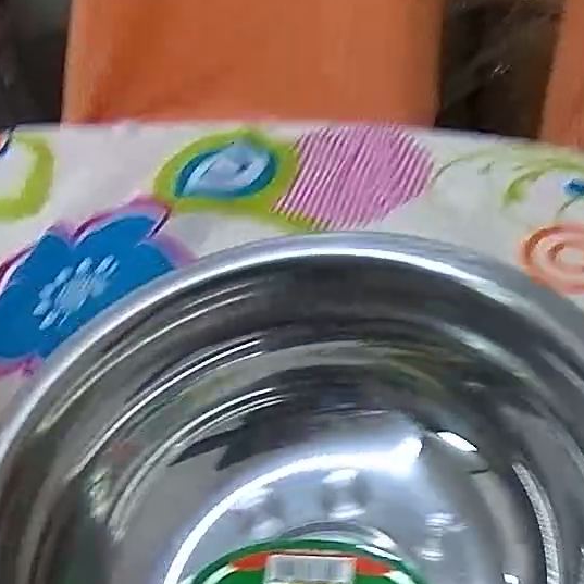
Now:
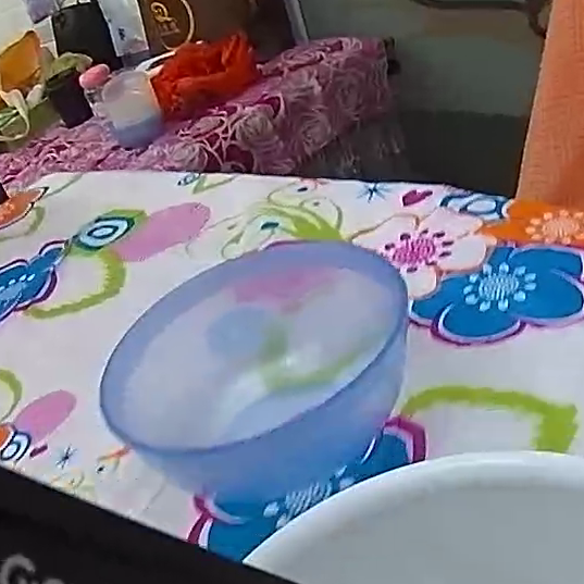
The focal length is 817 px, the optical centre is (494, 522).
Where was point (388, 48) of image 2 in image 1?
out of view
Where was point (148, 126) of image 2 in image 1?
out of view
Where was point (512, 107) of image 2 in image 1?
hidden
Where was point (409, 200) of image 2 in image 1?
out of view
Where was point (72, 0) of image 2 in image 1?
out of view
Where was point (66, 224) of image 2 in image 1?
out of view
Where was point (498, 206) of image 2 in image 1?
out of view
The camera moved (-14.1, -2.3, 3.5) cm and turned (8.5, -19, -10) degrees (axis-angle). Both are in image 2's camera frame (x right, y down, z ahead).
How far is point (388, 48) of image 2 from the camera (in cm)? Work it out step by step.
In image 1: out of view, so can't triangulate
Depth by eye: about 136.2 cm
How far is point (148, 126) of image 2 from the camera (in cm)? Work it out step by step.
In image 1: out of view, so can't triangulate
Depth by eye: about 118.1 cm
